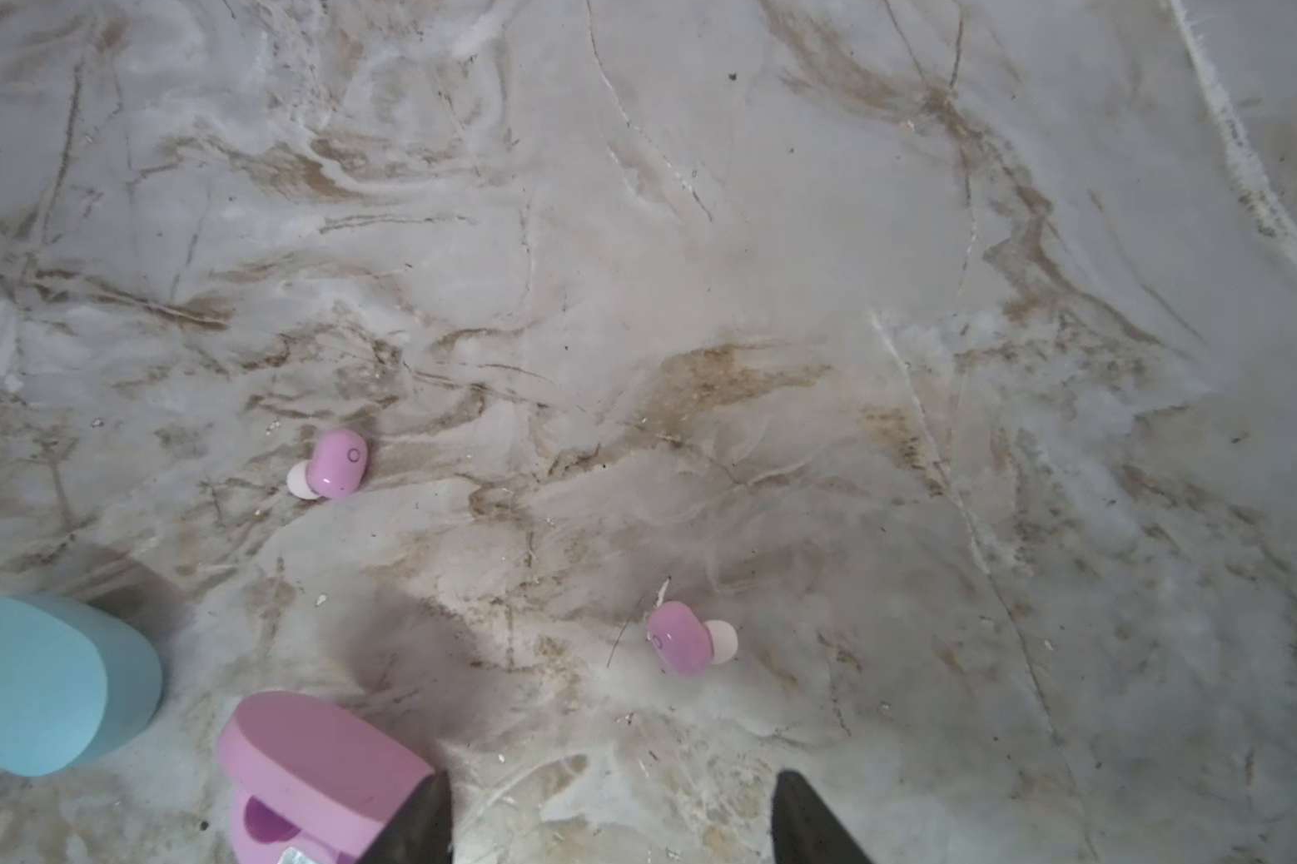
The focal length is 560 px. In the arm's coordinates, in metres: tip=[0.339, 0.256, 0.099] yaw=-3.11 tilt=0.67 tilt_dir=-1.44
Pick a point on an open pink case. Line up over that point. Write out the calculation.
Open pink case: at (310, 762)
Where the gripper would land: (626, 712)
Offset right in the picture: about -0.074 m
Offset up in the picture: about -0.005 m
Picture right, in the arm's axes = (cos(yaw), sin(yaw)) = (cos(-3.11), sin(-3.11)) = (-1.000, -0.032)
Picture up, in the arm's axes = (-sin(yaw), cos(yaw)) = (0.032, -1.000)
Move = offset right * picture right + offset up * picture up = -0.074 * (-1.000, -0.032) + (-0.005) * (0.032, -1.000) = (0.074, 0.007) m
Target = tip + move = (0.339, 0.256) + (0.074, 0.007) = (0.413, 0.263) m
Length of the move = sqrt(0.074^2 + 0.007^2) = 0.074 m
Lined up to begin with (within 0.02 m)? 0.074 >= 0.02, so no
